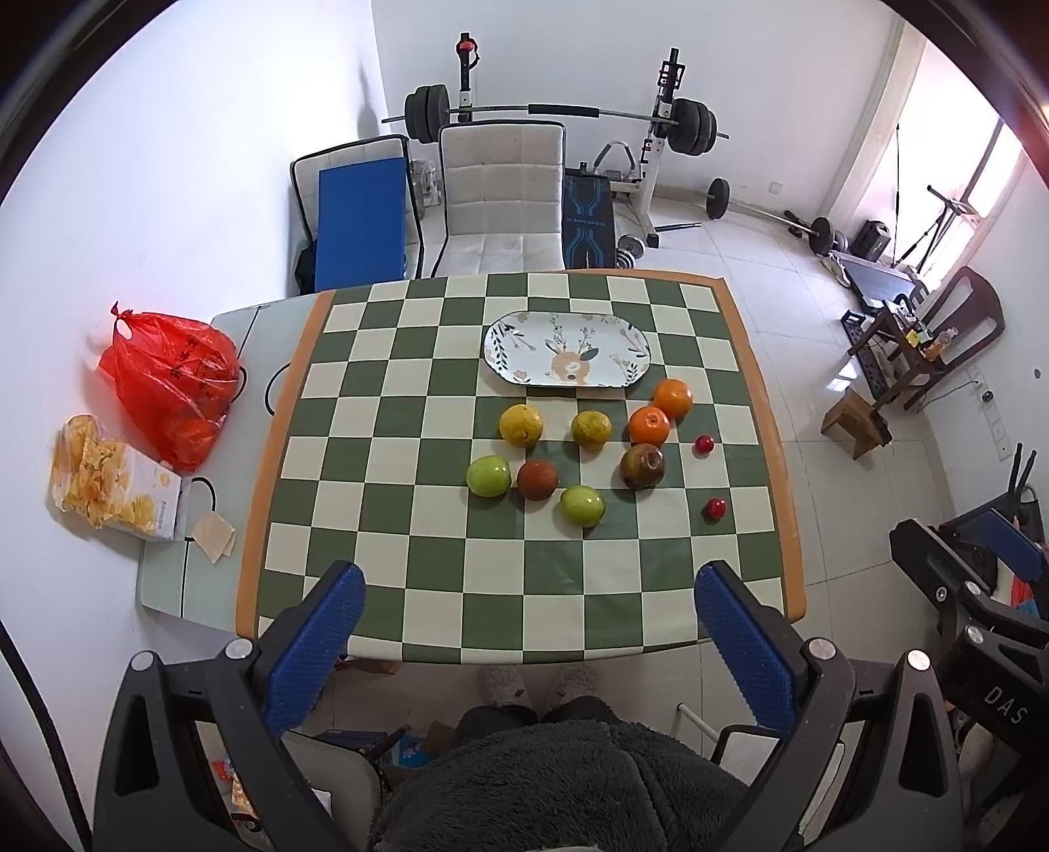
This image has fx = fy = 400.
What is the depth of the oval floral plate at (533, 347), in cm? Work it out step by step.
True size: about 28.0 cm
Opposite edges: (483, 347), (649, 351)
Size in pixels = sqrt((649 - 483)^2 + (351 - 347)^2) = 166 px
Depth = focal length * true size / size in pixels = 400 * 28.0 / 166 = 67.5 cm
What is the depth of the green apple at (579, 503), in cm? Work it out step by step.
True size: about 6.1 cm
Opposite edges: (561, 494), (602, 515)
Size in pixels = sqrt((602 - 561)^2 + (515 - 494)^2) = 46 px
Depth = focal length * true size / size in pixels = 400 * 6.1 / 46 = 53.0 cm
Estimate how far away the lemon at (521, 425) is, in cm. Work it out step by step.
True size: about 6.1 cm
Opposite edges: (499, 425), (543, 425)
Size in pixels = 543 - 499 = 44 px
Depth = focal length * true size / size in pixels = 400 * 6.1 / 44 = 55.5 cm
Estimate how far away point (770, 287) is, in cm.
185.0
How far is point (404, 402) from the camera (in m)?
0.623
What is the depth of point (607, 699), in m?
1.026
